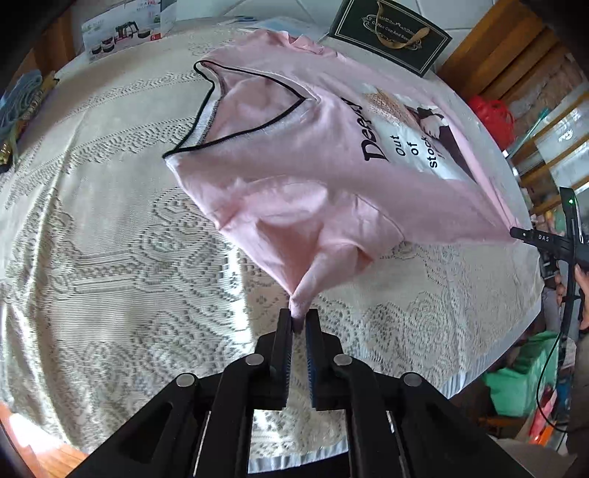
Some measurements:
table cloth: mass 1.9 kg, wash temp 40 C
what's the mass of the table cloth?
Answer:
The table cloth's mass is 1.9 kg.
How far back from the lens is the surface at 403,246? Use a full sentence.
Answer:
The estimated depth of the surface at 403,246 from the camera is 22.2 centimeters.
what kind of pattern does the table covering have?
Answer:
It has a lacy, ornate pattern all over it.
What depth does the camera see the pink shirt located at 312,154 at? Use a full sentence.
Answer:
The pink shirt located at 312,154 has a depth from the camera of 21.3 centimeters.
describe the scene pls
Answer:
A pink garment with dark lettering and a printed picture is spread over a pale cloth on a rounded table, with black gripper fingers at its near end. Another black gripper is at the garment's right end, with part of a hand visible beside it. A dark green bag or box sits at the far edge of the table, and there's assorted clutter around the sides.
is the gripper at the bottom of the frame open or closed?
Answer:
It's nearly closed, with its two black fingertips only a small gap apart.
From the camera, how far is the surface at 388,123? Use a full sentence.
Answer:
From where the picture was taken, the surface at 388,123 is about 26.3 centimeters away.
